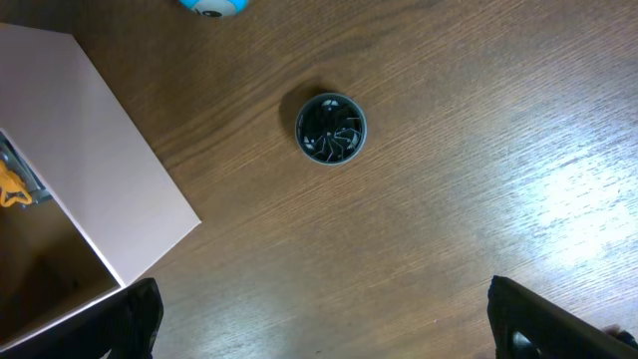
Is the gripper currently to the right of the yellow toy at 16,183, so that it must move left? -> yes
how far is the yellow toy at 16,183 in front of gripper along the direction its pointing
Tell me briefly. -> I'd say 12.6 centimeters.
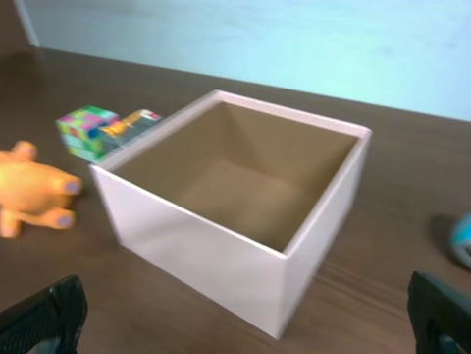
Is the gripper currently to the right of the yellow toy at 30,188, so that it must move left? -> yes
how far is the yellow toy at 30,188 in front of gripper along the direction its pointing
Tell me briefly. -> I'd say 22.1 centimeters.
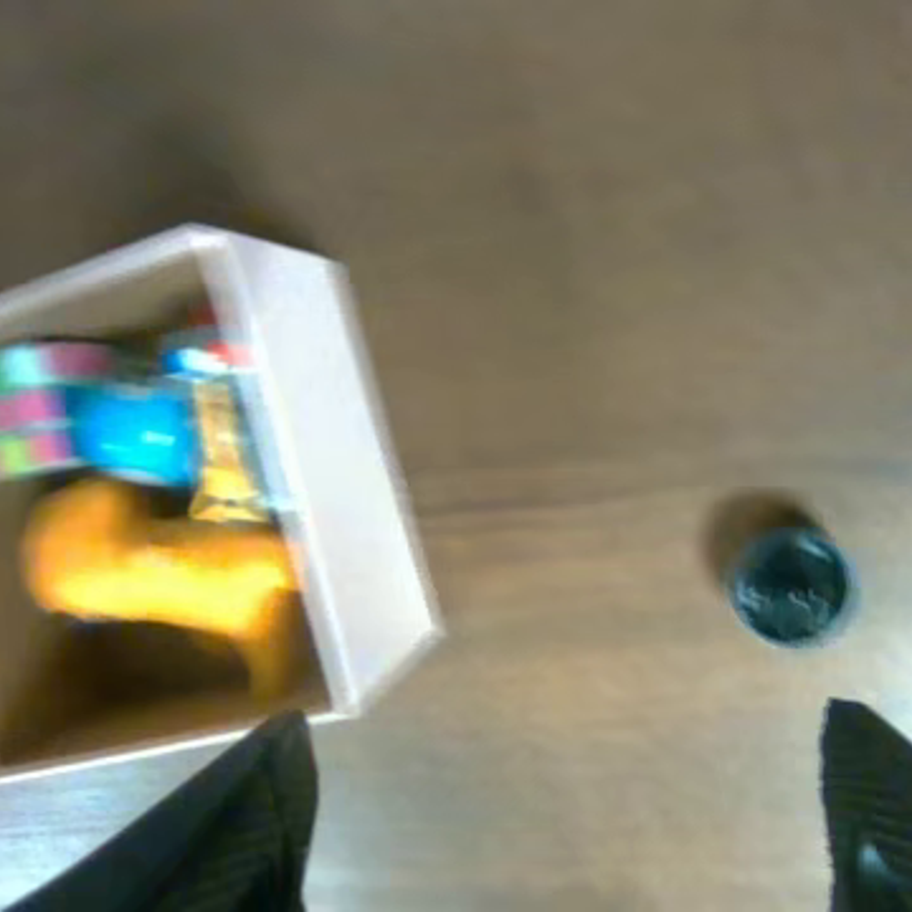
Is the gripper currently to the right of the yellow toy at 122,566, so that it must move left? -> yes
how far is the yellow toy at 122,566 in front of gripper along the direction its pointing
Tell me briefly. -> I'd say 23.2 centimeters.
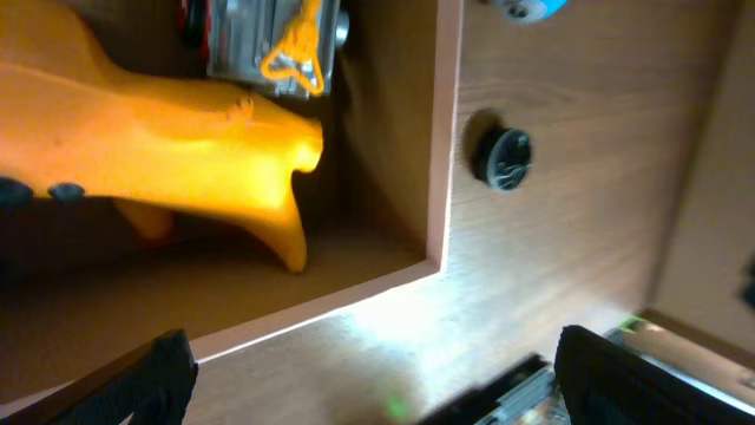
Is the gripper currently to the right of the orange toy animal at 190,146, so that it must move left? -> yes
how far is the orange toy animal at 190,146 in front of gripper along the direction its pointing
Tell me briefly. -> I'd say 6.6 centimeters.
